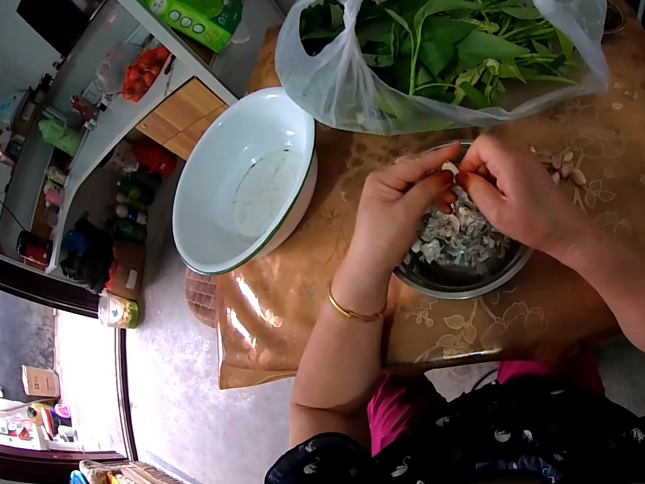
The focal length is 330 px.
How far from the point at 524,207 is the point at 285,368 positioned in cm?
38.1

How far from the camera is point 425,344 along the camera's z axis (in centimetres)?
35.1

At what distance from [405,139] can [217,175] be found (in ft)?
1.12

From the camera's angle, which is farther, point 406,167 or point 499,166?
point 406,167

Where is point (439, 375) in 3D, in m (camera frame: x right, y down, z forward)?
(0.382, 0.471, 1.035)

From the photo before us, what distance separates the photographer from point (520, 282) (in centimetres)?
31.1

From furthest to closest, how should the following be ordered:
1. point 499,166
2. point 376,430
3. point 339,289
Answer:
point 376,430 > point 339,289 > point 499,166

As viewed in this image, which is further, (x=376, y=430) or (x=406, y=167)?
(x=376, y=430)

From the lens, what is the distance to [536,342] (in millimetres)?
285

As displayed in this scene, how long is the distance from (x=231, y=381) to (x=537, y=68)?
66.0 cm

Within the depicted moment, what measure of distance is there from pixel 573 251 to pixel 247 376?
479mm

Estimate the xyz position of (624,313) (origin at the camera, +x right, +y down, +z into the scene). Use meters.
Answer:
(0.256, 0.067, 0.194)

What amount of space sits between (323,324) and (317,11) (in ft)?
1.25

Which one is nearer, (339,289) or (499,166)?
(499,166)

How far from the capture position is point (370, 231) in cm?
28.2

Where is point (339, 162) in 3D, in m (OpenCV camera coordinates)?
(0.024, -0.118, 0.489)

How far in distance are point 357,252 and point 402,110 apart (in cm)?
13.9

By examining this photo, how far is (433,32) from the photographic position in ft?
0.94

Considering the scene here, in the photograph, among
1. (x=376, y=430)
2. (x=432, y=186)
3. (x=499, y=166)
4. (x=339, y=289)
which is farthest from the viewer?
(x=376, y=430)

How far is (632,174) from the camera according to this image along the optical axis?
0.854 ft

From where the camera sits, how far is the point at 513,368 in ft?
1.46

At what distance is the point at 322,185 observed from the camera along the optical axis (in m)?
0.49

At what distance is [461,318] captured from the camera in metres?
0.34
